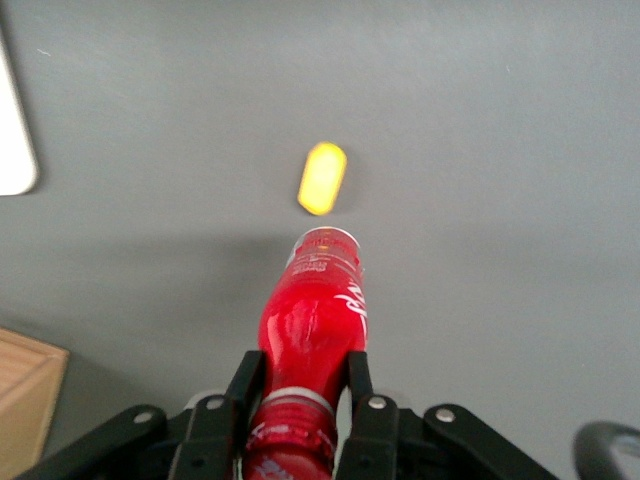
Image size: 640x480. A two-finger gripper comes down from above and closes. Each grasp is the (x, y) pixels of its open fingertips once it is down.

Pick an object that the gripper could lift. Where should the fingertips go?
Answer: [[296, 170], [346, 185]]

